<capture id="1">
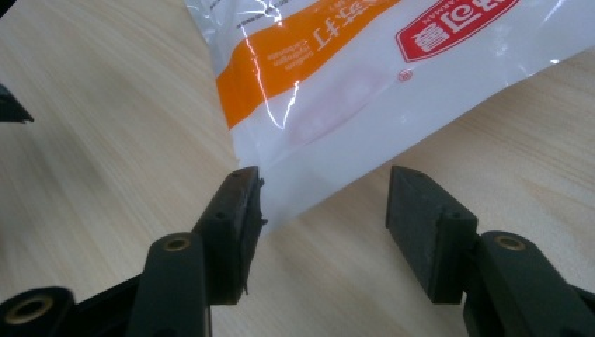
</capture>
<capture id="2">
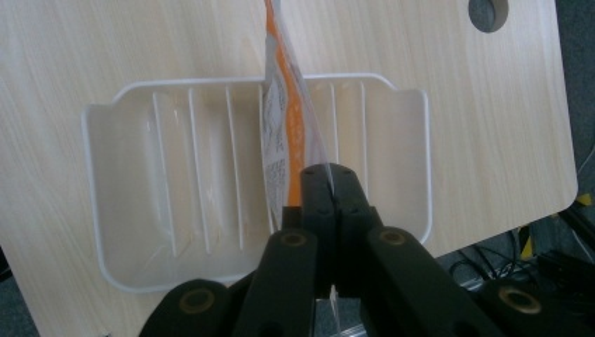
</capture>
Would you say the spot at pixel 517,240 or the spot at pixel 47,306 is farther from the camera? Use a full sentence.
In terms of distance to the camera, between the spot at pixel 517,240 and the spot at pixel 47,306 the larger belongs to the spot at pixel 517,240.
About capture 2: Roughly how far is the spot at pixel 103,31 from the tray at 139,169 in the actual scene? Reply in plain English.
Straight-line distance, the spot at pixel 103,31 to the tray at 139,169: 121mm.
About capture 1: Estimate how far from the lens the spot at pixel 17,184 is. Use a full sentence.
The camera is separated from the spot at pixel 17,184 by 212mm.
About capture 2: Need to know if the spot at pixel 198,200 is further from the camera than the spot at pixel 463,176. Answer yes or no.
No
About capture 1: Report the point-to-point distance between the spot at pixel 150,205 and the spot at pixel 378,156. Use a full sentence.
The distance separating the spot at pixel 150,205 and the spot at pixel 378,156 is roughly 123mm.
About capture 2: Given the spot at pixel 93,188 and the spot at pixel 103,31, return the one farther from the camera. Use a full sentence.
Of the spot at pixel 93,188 and the spot at pixel 103,31, the more distant from the viewpoint is the spot at pixel 103,31.
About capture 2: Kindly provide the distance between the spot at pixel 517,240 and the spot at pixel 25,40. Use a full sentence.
The 3D distance between the spot at pixel 517,240 and the spot at pixel 25,40 comes to 1170mm.
